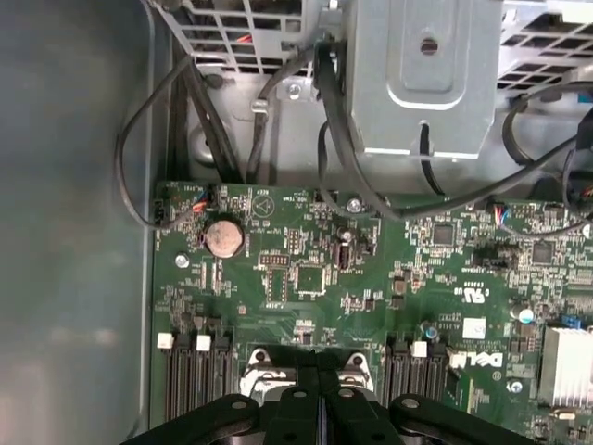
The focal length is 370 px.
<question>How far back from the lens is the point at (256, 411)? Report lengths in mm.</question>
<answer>106</answer>
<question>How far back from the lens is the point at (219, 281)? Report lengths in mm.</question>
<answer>211</answer>
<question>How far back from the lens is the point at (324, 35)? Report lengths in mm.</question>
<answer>154</answer>
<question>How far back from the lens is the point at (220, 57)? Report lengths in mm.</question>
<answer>187</answer>
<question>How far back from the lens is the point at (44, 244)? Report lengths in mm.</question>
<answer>120</answer>
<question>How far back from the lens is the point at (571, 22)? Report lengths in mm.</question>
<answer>137</answer>
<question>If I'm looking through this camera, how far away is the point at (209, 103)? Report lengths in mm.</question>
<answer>209</answer>
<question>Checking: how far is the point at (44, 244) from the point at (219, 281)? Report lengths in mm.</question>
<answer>102</answer>
